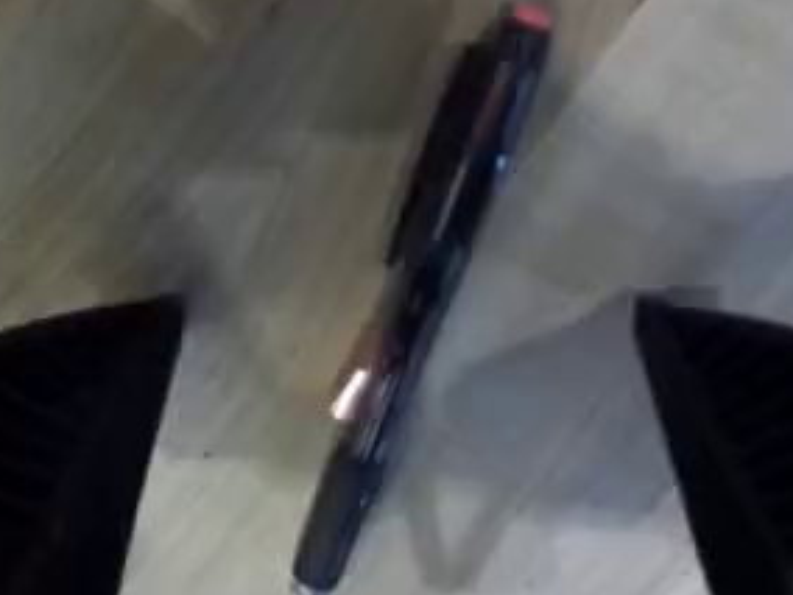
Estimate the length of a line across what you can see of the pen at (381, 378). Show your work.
Real size ≈ 13.2 cm
Endpoints: (301, 592), (521, 7)
Size in the image = √((521 - 301)² + (592 - 7)²) = 625 px
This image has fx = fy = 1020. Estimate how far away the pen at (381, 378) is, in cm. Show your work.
Distance = focal length × real size / size in the image = 1020 × 13.2 / 625 = 21.5 cm
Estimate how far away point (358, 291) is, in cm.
20.8
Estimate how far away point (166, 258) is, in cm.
20.4
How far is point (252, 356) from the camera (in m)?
0.21
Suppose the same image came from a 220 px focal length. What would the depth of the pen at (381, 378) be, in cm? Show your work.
Distance = focal length × real size / size in the image = 220 × 13.2 / 625 = 4.6 cm
